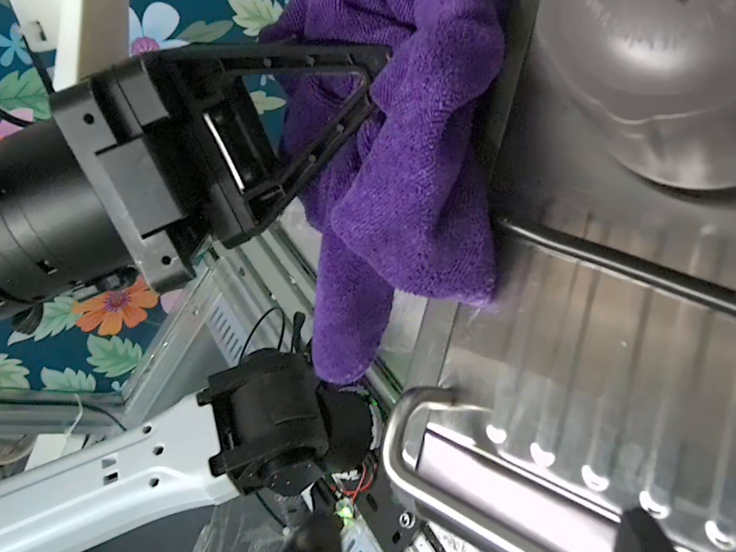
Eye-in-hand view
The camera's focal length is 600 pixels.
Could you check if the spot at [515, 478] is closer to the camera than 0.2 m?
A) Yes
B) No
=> A
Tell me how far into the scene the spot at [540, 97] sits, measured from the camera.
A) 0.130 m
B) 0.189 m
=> B
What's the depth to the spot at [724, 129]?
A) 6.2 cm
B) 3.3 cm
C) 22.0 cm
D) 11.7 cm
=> D
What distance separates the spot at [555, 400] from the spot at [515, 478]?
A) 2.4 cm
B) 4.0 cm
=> A
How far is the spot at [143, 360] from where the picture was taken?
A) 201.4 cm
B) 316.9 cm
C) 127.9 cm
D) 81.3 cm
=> D
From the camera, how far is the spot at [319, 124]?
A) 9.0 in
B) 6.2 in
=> A
